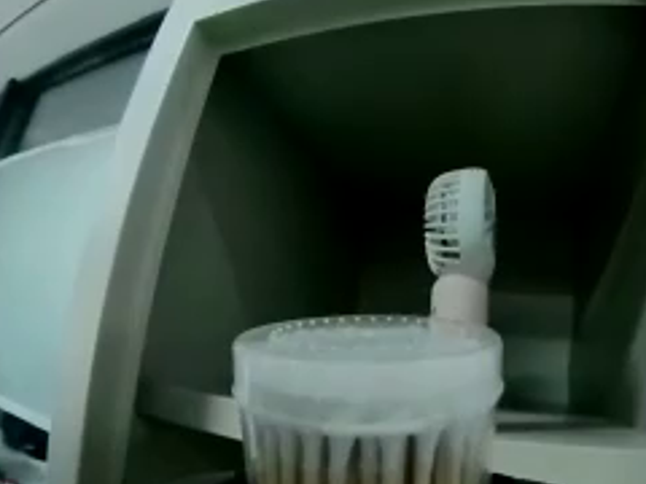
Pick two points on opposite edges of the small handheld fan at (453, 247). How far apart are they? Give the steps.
True size ≈ 3.3 cm
Opposite edges: (426, 247), (493, 247)
Size in the image = 493 − 426 = 67 px
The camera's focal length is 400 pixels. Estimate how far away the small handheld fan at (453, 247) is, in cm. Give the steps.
Depth = focal length × true size ÷ size in the image = 400 × 3.3 ÷ 67 = 19.7 cm
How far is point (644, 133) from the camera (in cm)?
22.3
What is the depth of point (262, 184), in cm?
32.3
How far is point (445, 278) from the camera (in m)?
0.20
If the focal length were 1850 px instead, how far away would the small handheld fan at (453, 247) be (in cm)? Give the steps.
Depth = focal length × true size ÷ size in the image = 1850 × 3.3 ÷ 67 = 91.1 cm
